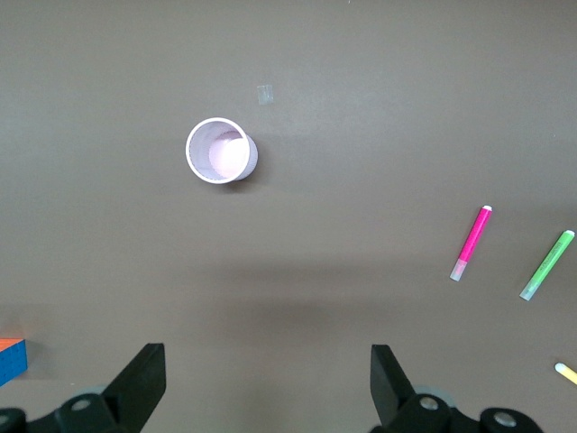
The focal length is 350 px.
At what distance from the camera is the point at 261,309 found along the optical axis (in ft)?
2.005

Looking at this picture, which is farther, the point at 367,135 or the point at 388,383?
the point at 367,135

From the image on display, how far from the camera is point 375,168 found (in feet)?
1.847

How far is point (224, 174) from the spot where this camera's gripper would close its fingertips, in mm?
437

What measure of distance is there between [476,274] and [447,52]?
35.9cm

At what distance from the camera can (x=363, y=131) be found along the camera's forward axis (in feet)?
1.819

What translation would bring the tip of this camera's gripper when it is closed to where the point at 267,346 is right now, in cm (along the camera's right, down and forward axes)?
(-3.2, 16.3, 45.7)

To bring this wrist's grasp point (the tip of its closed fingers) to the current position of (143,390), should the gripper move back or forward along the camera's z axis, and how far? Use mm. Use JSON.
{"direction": "back", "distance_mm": 35}

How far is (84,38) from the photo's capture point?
55.3 centimetres

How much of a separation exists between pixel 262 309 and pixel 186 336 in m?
0.150

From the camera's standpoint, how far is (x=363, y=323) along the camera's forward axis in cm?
60.6

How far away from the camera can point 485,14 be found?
0.519 metres

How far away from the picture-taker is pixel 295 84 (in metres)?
0.548

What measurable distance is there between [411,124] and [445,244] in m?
0.204

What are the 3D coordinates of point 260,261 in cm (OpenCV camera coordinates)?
(-5.3, 6.9, 59.7)

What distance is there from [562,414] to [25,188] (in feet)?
3.334

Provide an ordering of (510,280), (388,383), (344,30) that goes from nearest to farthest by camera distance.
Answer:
(388,383) < (344,30) < (510,280)

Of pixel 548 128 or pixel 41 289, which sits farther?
pixel 41 289

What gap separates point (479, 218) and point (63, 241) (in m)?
0.707

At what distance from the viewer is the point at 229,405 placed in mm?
644

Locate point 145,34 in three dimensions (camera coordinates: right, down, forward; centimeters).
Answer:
(-23.0, -29.3, 54.7)

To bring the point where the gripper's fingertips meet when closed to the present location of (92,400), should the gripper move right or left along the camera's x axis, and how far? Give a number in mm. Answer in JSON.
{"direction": "left", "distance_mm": 51}

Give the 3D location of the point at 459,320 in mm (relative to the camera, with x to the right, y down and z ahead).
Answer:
(289, 172, 597)

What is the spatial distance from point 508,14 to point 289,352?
64.1 centimetres

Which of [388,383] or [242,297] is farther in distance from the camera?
[242,297]

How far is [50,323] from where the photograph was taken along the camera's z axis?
0.633 metres

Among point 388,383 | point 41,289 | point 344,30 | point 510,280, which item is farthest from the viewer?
point 41,289
